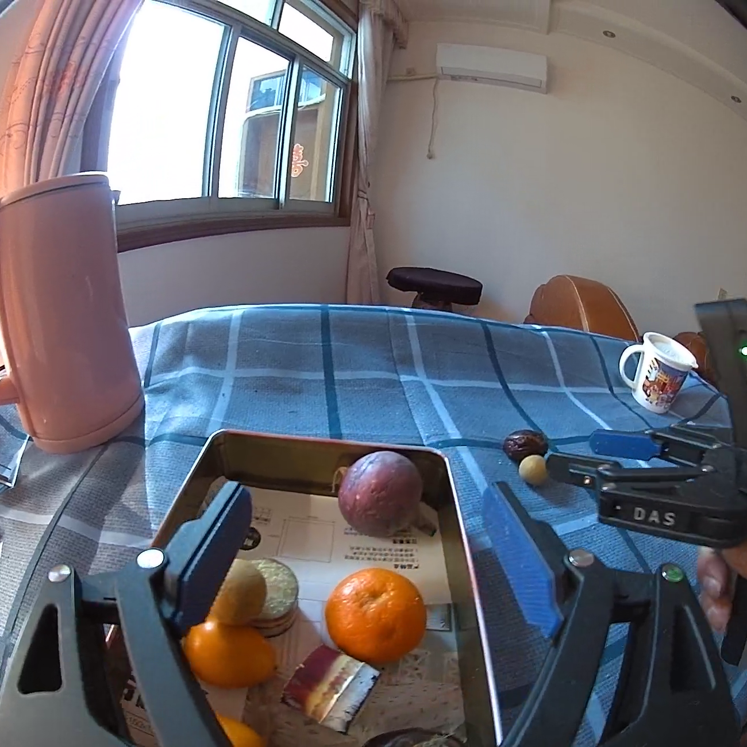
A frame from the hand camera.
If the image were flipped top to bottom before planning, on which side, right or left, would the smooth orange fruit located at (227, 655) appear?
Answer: Left.
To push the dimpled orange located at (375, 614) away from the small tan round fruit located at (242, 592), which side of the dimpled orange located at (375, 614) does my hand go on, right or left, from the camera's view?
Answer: Left.
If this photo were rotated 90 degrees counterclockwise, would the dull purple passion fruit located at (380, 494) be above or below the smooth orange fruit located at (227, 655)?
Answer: Above.
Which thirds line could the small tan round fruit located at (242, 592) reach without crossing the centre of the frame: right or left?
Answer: Left.
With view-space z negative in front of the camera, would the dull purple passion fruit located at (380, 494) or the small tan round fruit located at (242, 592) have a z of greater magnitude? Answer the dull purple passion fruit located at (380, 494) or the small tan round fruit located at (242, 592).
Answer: The dull purple passion fruit.
